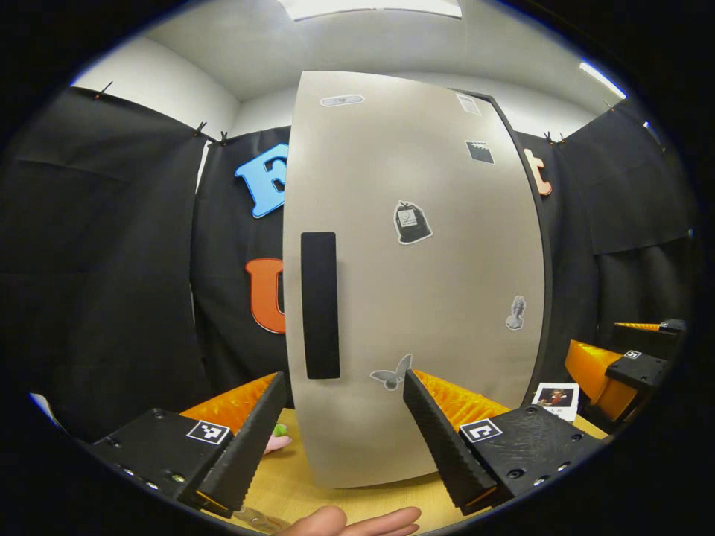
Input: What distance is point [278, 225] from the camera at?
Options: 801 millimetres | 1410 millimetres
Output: 801 millimetres
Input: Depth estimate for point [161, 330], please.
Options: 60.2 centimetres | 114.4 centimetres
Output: 60.2 centimetres
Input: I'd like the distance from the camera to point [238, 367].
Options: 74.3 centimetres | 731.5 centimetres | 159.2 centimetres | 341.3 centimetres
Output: 74.3 centimetres
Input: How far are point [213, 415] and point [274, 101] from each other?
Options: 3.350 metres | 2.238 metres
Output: 2.238 metres
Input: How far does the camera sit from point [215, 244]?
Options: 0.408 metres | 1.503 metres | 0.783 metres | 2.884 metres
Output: 0.783 metres
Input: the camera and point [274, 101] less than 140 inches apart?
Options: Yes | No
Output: Yes
